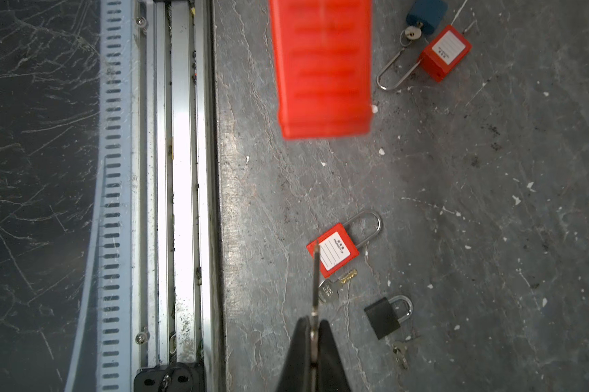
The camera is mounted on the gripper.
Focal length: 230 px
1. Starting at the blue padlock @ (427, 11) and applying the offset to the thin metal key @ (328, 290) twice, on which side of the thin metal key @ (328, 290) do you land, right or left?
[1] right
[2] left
2
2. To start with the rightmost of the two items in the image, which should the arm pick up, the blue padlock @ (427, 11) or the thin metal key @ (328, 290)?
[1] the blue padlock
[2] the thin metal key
1
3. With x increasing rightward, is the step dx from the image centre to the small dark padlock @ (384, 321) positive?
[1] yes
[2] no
1
